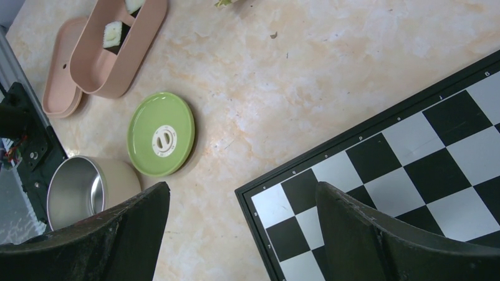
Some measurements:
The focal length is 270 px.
Prompt: Drag the chessboard at [421, 162] horizontally toward the nearest side edge of the frame. Which of its sides is at the front, right or left?
Response: Right

Prompt: In the picture, is moving to the green lid from the centre a move away from or towards the left edge?
Response: Towards

Prompt: To come at the green lid from its side facing the gripper, should you approach it from its left or right, in the camera's view?
Response: Right

